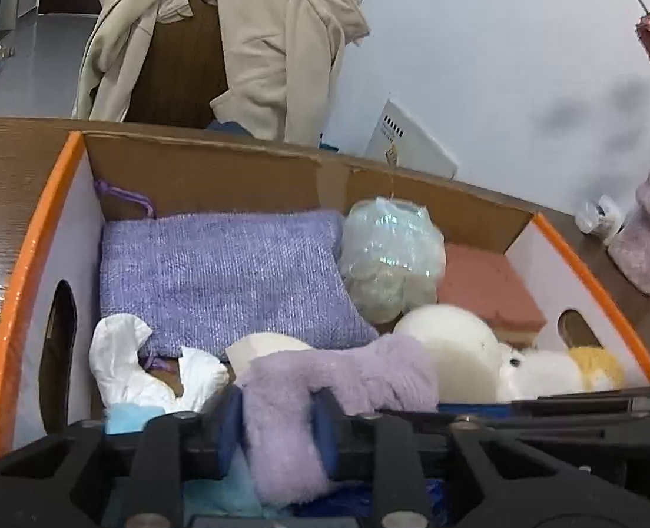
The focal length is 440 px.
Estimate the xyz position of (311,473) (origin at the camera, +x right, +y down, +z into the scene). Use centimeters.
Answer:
(-0.3, 5.9, 11.5)

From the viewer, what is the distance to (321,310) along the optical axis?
0.217 metres

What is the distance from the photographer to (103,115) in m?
0.726

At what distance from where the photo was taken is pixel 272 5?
746 mm

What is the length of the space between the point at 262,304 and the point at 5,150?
0.243m

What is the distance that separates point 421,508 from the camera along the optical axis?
0.063 m

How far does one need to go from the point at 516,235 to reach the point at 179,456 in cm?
31.9

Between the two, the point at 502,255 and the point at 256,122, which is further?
the point at 256,122

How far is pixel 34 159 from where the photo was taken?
26.6 centimetres

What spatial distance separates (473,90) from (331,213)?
0.934 m

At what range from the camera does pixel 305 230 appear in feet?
0.754

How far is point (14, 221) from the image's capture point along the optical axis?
8.49 inches

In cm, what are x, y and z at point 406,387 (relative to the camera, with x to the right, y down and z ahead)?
(2.8, 4.1, 14.3)

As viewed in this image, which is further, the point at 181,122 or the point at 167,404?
the point at 181,122

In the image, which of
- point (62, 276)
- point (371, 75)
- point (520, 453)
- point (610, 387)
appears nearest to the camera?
point (520, 453)

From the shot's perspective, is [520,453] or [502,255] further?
[502,255]

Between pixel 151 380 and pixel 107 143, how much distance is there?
0.126 m

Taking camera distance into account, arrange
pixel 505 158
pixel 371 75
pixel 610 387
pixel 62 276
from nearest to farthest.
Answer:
pixel 62 276 → pixel 610 387 → pixel 505 158 → pixel 371 75

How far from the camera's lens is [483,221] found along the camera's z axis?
31.7 cm

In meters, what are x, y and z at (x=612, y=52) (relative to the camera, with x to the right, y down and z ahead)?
(0.558, -0.407, 0.636)

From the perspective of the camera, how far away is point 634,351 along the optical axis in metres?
0.226

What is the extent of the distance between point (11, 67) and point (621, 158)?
9.746 feet

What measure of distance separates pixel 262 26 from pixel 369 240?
2.352 feet
